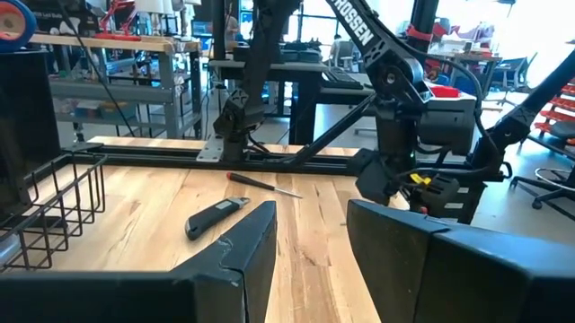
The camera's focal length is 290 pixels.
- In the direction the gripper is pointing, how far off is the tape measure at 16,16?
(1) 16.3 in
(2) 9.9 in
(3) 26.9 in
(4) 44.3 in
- (2)
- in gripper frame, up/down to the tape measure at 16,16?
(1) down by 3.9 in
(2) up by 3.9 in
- (2)
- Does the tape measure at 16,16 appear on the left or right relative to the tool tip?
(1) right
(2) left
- (2)
